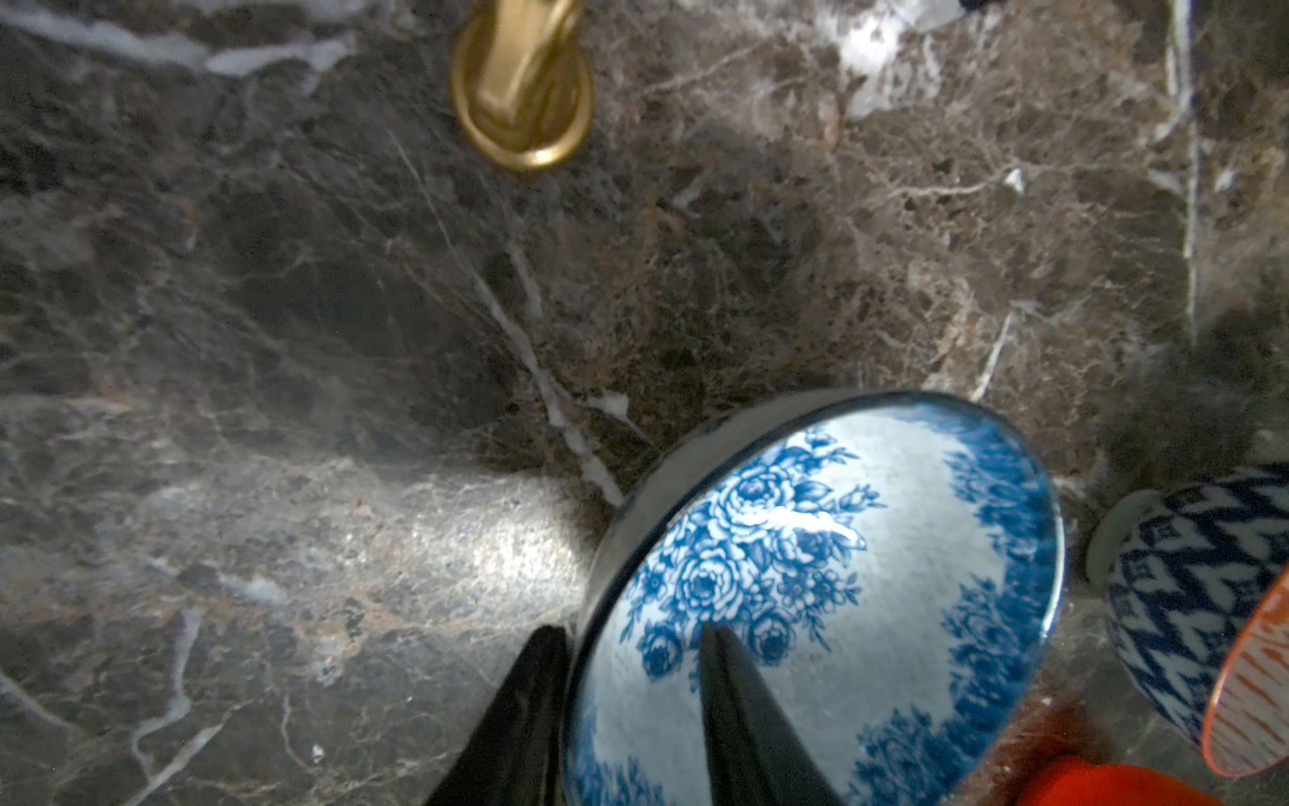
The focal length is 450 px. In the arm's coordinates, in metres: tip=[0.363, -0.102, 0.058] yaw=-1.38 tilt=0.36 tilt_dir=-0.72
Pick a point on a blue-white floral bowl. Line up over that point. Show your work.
Blue-white floral bowl: pixel (843, 524)
Going straight down, the gripper lands at: (592, 536)
Error right in the picture: about 0.067 m
Error up in the picture: about 0.006 m
Picture right, in the arm's axes = (cos(yaw), sin(yaw)) = (cos(-1.38), sin(-1.38)) = (0.190, -0.982)
Picture up, in the arm's axes = (-sin(yaw), cos(yaw)) = (0.982, 0.190)
Move = error right * picture right + error up * picture up = 0.067 * (0.190, -0.982) + 0.006 * (0.982, 0.190) = (0.019, -0.065) m
Goal = tip + move = (0.363, -0.102) + (0.019, -0.065) = (0.382, -0.167) m
Length of the move = sqrt(0.019^2 + (-0.065)^2) = 0.068 m
Lined up before the move (within 0.02 m)? 0.068 >= 0.02, so no
